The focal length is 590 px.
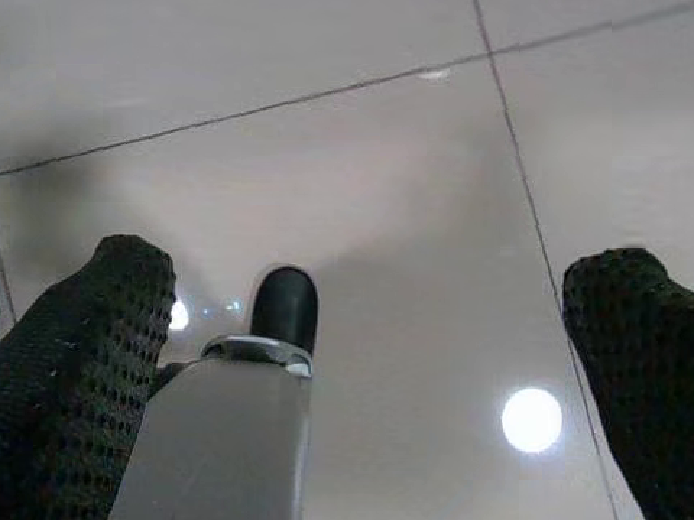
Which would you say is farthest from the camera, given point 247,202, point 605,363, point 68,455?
point 247,202

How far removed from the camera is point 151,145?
586 mm

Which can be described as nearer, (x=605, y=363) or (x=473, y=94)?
(x=605, y=363)

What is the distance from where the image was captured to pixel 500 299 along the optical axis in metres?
0.62

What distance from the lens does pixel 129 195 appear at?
58.7cm

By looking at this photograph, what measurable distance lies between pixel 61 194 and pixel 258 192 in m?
0.20

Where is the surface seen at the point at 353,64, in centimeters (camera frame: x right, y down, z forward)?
(0.7, -20.4, 59.6)

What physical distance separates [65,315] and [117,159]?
56.0 centimetres

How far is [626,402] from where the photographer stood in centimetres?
8.3

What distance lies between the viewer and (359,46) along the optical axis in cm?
59.6

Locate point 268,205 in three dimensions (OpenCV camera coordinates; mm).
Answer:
(-81, -56, 596)

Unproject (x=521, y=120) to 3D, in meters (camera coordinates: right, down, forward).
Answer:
(0.184, -0.148, 0.613)

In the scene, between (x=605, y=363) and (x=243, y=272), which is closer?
(x=605, y=363)

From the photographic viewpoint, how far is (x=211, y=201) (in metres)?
0.59

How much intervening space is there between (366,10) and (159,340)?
0.57 metres

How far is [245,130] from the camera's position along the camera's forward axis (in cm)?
59.2

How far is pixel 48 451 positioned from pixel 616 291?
7.6cm

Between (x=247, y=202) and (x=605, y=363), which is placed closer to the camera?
(x=605, y=363)

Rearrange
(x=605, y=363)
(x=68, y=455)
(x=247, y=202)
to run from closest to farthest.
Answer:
1. (x=68, y=455)
2. (x=605, y=363)
3. (x=247, y=202)

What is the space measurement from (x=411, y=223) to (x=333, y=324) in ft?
0.43

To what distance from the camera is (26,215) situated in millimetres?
578

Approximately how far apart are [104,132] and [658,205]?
0.59m

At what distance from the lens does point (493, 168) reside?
2.010 feet
